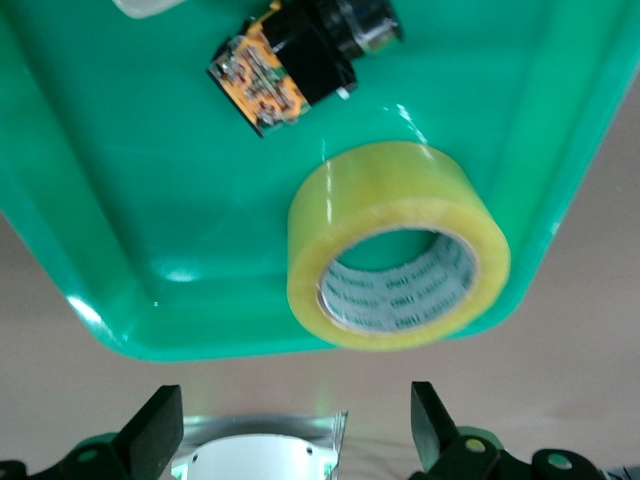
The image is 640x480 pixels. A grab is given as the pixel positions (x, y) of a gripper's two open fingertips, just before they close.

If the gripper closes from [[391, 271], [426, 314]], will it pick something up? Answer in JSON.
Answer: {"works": true}

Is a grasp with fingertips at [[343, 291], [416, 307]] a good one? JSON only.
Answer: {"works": false, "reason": "finger_hits_object"}

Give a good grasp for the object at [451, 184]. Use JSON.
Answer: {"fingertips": [[275, 278], [345, 259]]}

